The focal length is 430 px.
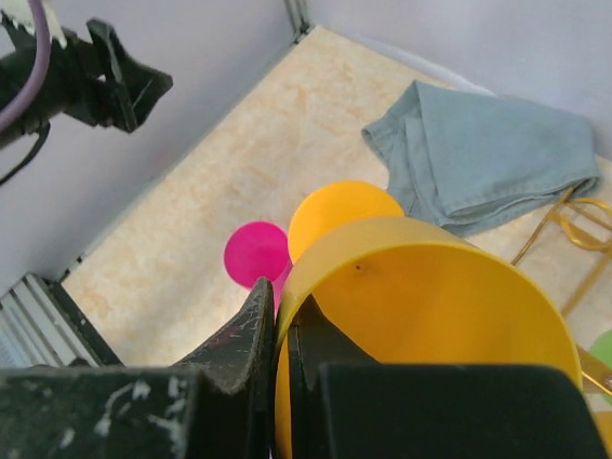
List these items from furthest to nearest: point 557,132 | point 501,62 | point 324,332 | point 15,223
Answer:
point 15,223
point 501,62
point 557,132
point 324,332

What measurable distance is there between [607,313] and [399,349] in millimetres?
511

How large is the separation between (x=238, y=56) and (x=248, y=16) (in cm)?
7.7

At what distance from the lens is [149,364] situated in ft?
2.112

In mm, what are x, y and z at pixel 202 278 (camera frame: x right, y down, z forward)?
(-167, 79, 683)

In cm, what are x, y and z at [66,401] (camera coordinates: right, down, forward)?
(-1.8, 1.3, 3.2)

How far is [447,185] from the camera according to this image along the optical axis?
2.012 ft

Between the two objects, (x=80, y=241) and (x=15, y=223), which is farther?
(x=80, y=241)

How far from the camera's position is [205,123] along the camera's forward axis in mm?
884

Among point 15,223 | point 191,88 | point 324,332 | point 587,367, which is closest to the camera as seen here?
point 324,332

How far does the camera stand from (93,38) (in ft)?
1.098

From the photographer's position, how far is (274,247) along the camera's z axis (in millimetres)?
502

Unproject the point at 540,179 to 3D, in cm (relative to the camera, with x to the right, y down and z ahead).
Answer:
(33.0, -7.0, 60.1)

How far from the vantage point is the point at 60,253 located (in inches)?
31.25

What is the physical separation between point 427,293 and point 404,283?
1.1 centimetres

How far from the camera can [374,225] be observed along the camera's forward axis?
135 millimetres

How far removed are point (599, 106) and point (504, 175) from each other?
158mm

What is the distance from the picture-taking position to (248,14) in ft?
2.631

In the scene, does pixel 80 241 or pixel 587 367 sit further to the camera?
pixel 80 241

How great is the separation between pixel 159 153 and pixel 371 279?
0.747 m

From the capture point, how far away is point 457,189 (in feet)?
1.985

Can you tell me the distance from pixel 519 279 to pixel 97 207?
0.820m
